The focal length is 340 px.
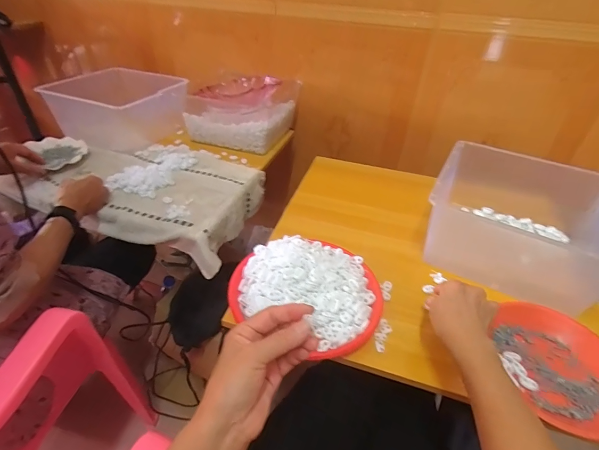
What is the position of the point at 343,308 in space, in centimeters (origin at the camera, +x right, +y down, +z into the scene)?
(6.7, 12.8, 52.1)

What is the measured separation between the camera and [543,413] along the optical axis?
17.52 inches

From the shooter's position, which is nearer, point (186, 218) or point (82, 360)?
point (82, 360)

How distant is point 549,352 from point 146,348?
85.5 centimetres

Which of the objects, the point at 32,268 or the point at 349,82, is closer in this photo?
the point at 32,268

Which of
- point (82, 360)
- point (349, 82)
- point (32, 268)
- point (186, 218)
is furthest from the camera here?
point (349, 82)

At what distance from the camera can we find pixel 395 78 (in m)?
0.97

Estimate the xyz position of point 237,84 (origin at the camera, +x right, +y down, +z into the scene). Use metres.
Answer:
(-0.190, -0.430, 1.035)

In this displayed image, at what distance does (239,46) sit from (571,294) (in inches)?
40.74

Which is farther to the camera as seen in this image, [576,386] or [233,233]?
[233,233]

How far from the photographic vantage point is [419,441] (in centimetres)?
54.3

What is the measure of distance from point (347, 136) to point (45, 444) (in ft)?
3.64

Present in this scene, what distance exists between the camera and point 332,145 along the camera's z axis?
3.681 feet

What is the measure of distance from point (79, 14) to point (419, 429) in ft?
5.73

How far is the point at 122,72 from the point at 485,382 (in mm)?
1116

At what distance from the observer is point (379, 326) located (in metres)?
0.53

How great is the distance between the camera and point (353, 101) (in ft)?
3.43

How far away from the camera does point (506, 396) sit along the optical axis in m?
0.34

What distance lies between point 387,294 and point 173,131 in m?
0.77

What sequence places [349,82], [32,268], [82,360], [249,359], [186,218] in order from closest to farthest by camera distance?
[249,359], [32,268], [82,360], [186,218], [349,82]

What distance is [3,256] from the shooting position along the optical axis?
43.0 centimetres

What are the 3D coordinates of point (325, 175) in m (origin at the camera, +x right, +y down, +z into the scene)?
(0.064, -0.127, 0.865)

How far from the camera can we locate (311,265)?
0.56 metres
